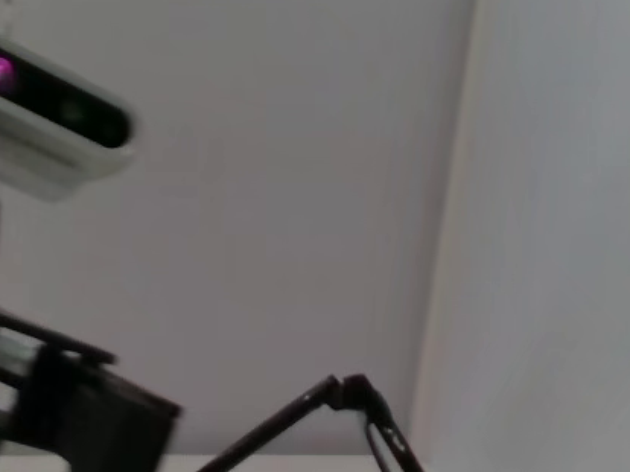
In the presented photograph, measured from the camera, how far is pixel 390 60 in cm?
75.6

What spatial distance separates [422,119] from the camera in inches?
30.59

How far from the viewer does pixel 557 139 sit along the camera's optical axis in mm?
667

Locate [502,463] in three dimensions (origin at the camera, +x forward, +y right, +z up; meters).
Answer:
(0.710, 0.141, -0.171)

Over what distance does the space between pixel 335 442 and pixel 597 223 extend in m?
0.313

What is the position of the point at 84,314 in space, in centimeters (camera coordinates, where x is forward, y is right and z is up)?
(71.2, -17.9, -6.1)

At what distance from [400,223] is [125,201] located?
23.6cm

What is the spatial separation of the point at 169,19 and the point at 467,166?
0.898 ft

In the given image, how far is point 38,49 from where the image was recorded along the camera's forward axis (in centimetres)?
65.8

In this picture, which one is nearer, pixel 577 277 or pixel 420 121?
pixel 577 277

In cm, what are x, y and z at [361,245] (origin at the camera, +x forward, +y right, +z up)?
(78.1, 3.9, -0.8)

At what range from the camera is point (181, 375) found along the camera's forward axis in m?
0.750

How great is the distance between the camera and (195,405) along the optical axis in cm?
75.9

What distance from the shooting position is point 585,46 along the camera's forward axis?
2.116ft

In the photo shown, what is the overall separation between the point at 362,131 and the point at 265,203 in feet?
0.331

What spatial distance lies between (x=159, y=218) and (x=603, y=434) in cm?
35.5

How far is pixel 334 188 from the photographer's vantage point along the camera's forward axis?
76.1 centimetres

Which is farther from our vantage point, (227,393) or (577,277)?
(227,393)

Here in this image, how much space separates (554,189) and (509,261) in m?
0.074

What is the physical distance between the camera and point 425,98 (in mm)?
774
